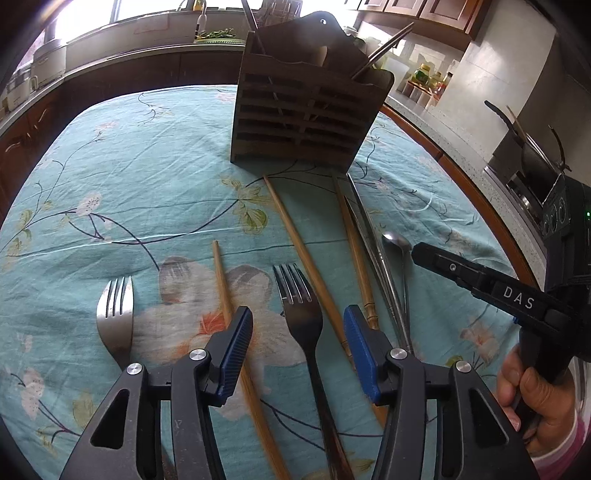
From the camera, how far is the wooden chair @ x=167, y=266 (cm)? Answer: I can't spot any wooden chair.
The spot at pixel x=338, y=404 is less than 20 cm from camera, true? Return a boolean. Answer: True
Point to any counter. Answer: x=122, y=192
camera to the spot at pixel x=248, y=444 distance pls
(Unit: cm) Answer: Roughly 10.0 cm
